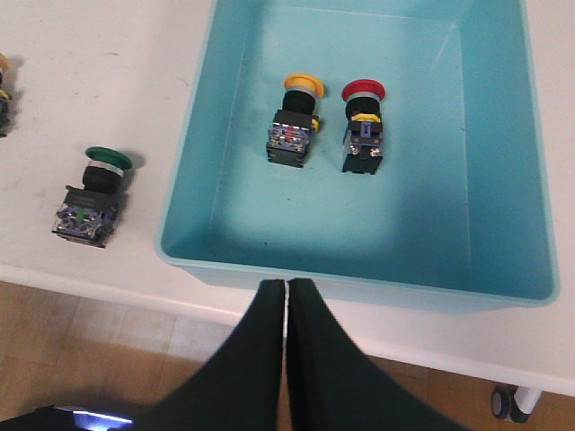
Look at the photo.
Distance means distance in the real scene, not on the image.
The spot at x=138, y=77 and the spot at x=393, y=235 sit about 27.6 centimeters from each other.
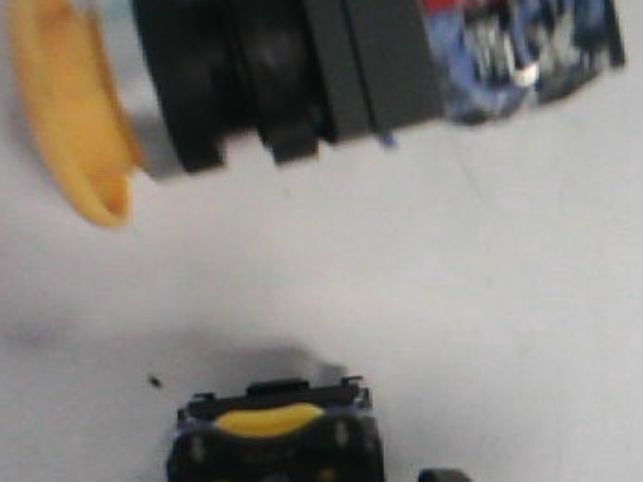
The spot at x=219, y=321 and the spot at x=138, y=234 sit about 2.0 centimeters from each other.
